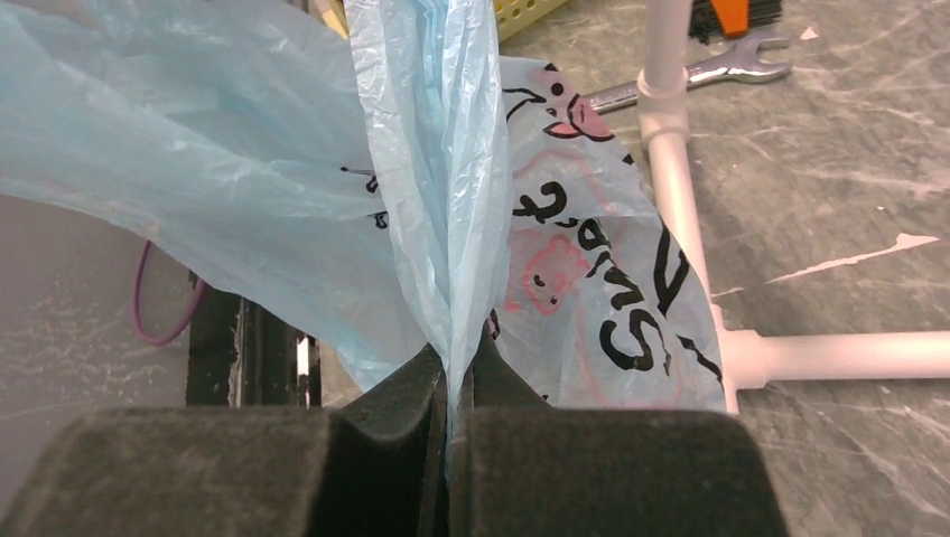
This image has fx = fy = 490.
- left or right of the jaws: the wrench
= right
- After going 200mm forward, am I still short of the wrench? Return a boolean.
= True
